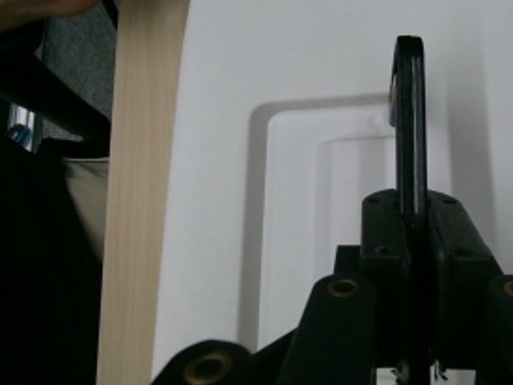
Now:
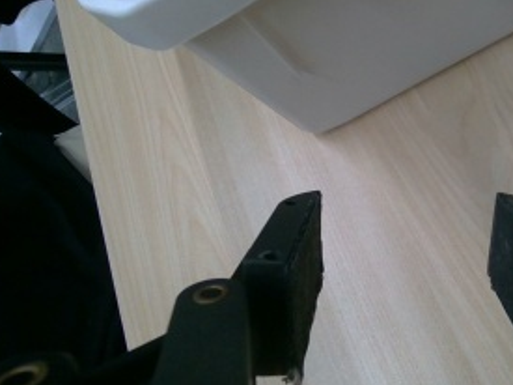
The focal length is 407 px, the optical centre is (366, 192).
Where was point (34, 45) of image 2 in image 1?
out of view
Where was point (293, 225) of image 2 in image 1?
on the gripper
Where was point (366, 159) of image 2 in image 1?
out of view
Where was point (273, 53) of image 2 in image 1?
out of view
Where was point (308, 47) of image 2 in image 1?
out of view
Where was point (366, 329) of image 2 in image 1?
out of view
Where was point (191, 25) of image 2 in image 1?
out of view
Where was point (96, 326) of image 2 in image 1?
out of view
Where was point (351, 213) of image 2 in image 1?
out of view
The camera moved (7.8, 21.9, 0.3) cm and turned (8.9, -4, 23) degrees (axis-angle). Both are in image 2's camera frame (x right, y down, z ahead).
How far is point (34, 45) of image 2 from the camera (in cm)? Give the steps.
Same point in image 1: out of view, so can't triangulate
Depth by eye ≈ 139.2 cm
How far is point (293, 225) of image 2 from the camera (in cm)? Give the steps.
Same point in image 1: it moves with the camera, so can't triangulate
Depth by eye ≈ 8.5 cm
